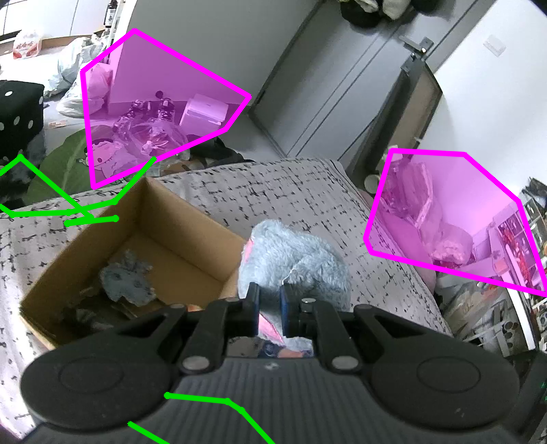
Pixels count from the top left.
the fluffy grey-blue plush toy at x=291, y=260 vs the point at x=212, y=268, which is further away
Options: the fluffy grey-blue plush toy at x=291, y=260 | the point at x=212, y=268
the point at x=212, y=268
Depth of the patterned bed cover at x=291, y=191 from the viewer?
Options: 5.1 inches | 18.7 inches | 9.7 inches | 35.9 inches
18.7 inches
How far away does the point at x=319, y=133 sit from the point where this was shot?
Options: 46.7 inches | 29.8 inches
46.7 inches
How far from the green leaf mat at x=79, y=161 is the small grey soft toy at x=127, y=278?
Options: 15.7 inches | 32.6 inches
32.6 inches
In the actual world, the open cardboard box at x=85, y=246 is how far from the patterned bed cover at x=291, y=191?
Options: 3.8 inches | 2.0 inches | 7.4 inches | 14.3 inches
14.3 inches
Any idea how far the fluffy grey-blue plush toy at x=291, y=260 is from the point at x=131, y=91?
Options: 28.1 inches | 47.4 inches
47.4 inches
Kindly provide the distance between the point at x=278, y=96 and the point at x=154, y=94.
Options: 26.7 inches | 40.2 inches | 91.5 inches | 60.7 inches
26.7 inches
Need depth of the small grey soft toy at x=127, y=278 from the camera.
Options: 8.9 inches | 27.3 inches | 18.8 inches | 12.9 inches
8.9 inches
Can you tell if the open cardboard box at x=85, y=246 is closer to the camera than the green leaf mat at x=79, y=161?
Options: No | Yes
Yes
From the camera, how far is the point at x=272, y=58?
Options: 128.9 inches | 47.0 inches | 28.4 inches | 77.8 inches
47.0 inches
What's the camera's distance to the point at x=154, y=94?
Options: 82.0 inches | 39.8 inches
39.8 inches
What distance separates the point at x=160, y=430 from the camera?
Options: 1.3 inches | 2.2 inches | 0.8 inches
1.3 inches
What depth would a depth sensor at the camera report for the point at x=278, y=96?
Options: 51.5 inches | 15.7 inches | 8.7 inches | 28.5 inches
51.5 inches
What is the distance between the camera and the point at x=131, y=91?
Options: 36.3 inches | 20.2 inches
36.3 inches
